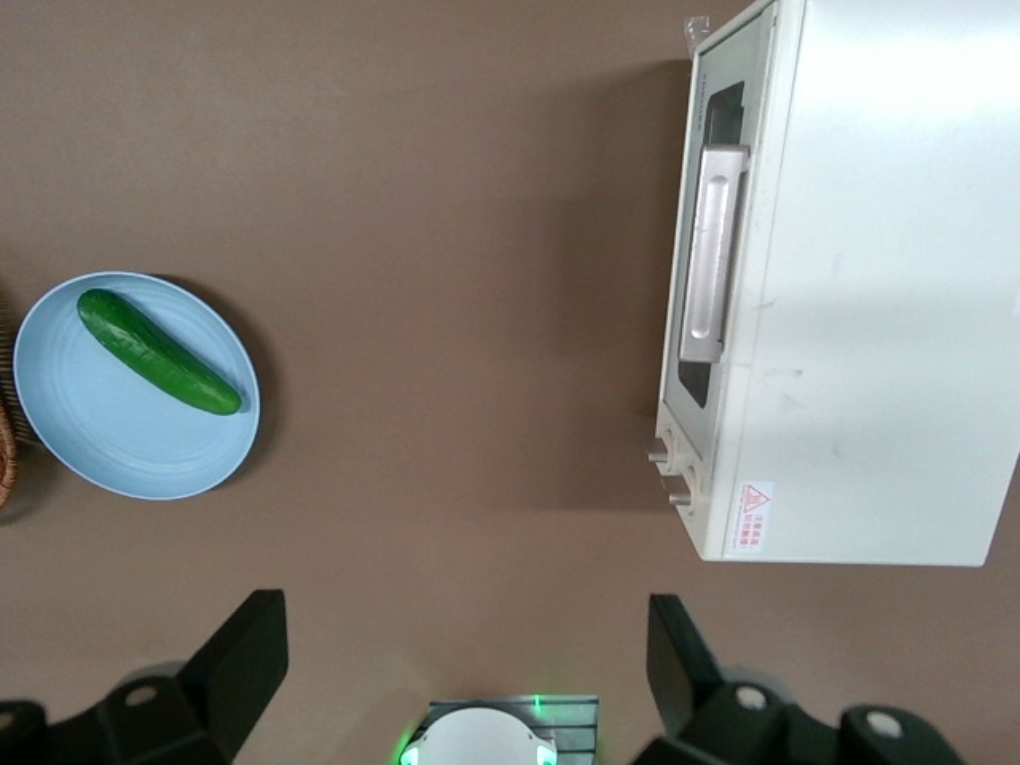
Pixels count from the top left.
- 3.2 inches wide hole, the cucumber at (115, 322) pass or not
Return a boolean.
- True
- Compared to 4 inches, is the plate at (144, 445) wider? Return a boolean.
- True
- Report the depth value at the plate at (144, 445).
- Around 24.0 inches
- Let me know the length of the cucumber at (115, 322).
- Around 6.3 inches
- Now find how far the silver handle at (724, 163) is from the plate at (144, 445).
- Around 23.1 inches
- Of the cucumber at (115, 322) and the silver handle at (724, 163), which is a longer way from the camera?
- The cucumber
